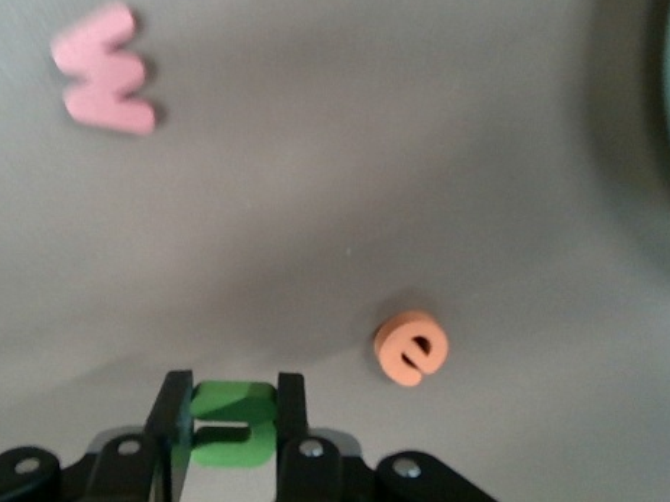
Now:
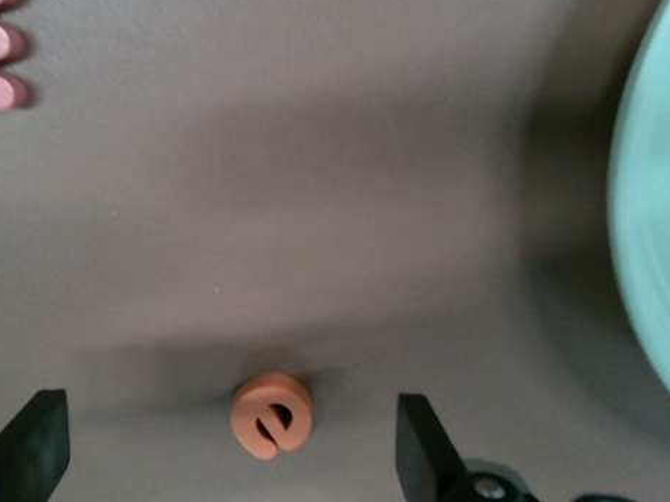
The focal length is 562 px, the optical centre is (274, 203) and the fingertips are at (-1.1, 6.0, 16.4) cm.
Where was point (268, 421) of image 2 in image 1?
[411, 353]
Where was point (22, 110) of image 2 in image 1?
[158, 130]
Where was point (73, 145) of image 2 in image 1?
[206, 152]
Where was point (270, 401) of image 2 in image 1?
[410, 335]
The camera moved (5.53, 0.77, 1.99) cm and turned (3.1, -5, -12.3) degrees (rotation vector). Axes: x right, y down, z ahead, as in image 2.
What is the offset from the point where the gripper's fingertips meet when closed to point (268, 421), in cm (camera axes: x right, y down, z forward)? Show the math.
Match in image 1: (411, 353)
Lens distortion: small
Corrected for the turn = (411, 353) rotated by (-3.1, 5, 12.3) degrees = (426, 422)
Disparity in x = 426 − 268 = 158 px
Pixels from centre = 426 − 274 = 152 px
Depth = (focal length × move right − pixels from centre × move ahead) / disparity = (562 × 5.53 − 152 × 1.99) / 158 = (3107.86 − 302.48) / 158 = 2805.38 / 158 = 17.8 cm
Right of the camera = (x − centre x) × depth / focal length = (268 − 274) × 17.8 / 562 = -0.2 cm
Down from the camera = (y − centre y) × depth / focal length = (421 − 203) × 17.8 / 562 = 6.9 cm
From the fingertips = (right, down, depth) − fingertips = (-0.2, 6.9, 17.8) − (-1.1, 6.0, 16.4) = (0.9, 0.9, 1.4) cm
Between the fingers? maybe
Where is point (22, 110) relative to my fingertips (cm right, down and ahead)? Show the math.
Match in image 1: (158, 130)
Lens distortion: small
Corrected for the turn = (158, 130) rotated by (-3.1, 5, 12.3) degrees = (223, 144)
Disparity in x = 223 − 22 = 201 px
Pixels from centre = 223 − 274 = -51 px
Depth = (focal length × move right − pixels from centre × move ahead) / disparity = (562 × 5.53 − (-51) × 1.99) / 201 = (3107.86 − (-101.49)) / 201 = 3209.35 / 201 = 16.0 cm
Right of the camera = (x − centre x) × depth / focal length = (22 − 274) × 16.0 / 562 = -7.2 cm
Down from the camera = (y − centre y) × depth / focal length = (110 − 203) × 16.0 / 562 = -2.6 cm
From the fingertips = (right, down, depth) − fingertips = (-7.2, -2.6, 16.0) − (-1.1, 6.0, 16.4) = (-6.1, -8.6, -0.4) cm
Between the fingers? no
